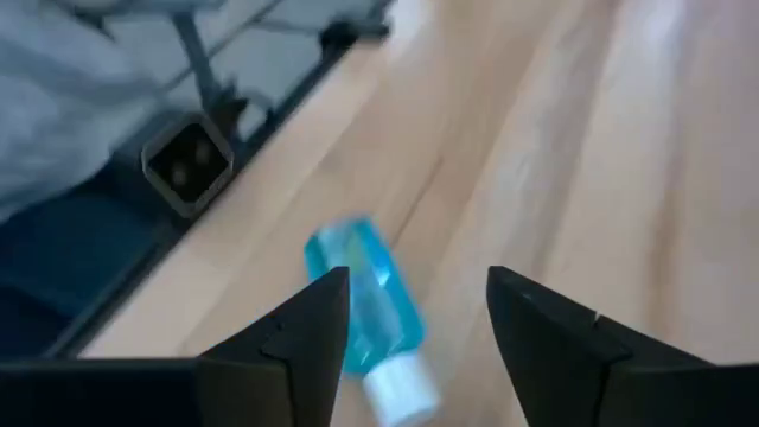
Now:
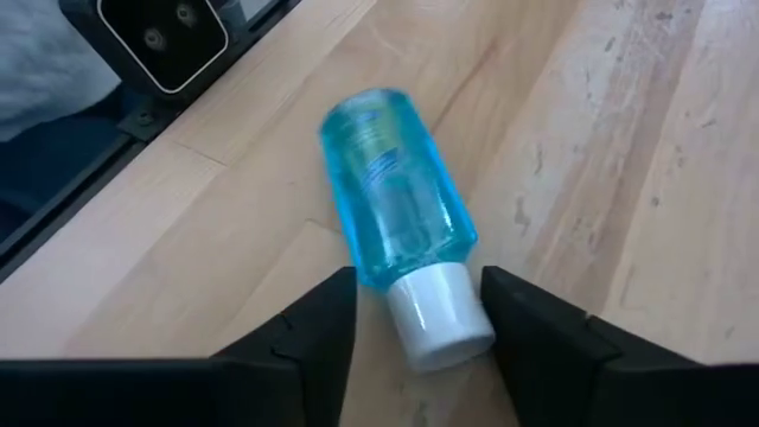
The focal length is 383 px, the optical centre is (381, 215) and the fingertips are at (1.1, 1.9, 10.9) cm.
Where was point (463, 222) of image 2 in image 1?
[417, 318]
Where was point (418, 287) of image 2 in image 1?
[384, 374]
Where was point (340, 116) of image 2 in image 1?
[318, 242]
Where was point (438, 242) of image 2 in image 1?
[396, 341]
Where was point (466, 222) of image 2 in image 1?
[419, 318]
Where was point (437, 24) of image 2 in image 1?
[397, 146]
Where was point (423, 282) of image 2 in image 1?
[388, 370]
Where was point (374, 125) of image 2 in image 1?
[342, 252]
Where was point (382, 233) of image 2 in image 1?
[358, 334]
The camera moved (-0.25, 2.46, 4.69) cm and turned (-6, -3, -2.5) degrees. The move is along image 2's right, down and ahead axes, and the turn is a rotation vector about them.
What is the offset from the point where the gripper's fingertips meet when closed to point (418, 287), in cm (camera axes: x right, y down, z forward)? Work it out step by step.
Same point in image 1: (384, 374)
Lens distortion: small
Corrected for the turn = (384, 374) rotated by (6, 3, 2.5) degrees = (398, 329)
Parallax in y = 329 - 287 = 42 px
Pixels from centre = 329 - 215 = 114 px
Depth = (focal length · move down - pixels from centre · move ahead) / parallax = (383 · 2.46 - 114 · 4.69) / 42 = (942.18 - 534.66) / 42 = 407.52 / 42 = 9.7 cm
Right of the camera = (x - centre x) · depth / focal length = (418 - 381) · 9.7 / 383 = 0.9 cm
Down from the camera = (y - centre y) · depth / focal length = (287 - 215) · 9.7 / 383 = 1.8 cm
From the fingertips = (right, down, depth) - fingertips = (0.9, 1.8, 9.7) - (1.1, 1.9, 10.9) = (-0.2, -0.1, -1.2) cm
Between the fingers? yes
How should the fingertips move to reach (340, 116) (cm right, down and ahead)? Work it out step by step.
Same point in image 1: (318, 242)
Lens distortion: small
Corrected for the turn = (318, 242) rotated by (6, 3, 2.5) degrees = (338, 199)
Parallax in y = 199 - 116 = 83 px
Pixels from centre = 199 - 215 = -16 px
Depth = (focal length · move down - pixels from centre · move ahead) / parallax = (383 · 2.46 - (-16) · 4.69) / 83 = (942.18 - (-75.04)) / 83 = 1017.22 / 83 = 12.3 cm
Right of the camera = (x - centre x) · depth / focal length = (340 - 381) · 12.3 / 383 = -1.3 cm
Down from the camera = (y - centre y) · depth / focal length = (116 - 215) · 12.3 / 383 = -3.2 cm
From the fingertips = (right, down, depth) - fingertips = (-1.3, -3.2, 12.3) - (1.1, 1.9, 10.9) = (-2.4, -5.1, 1.4) cm
Between the fingers? no
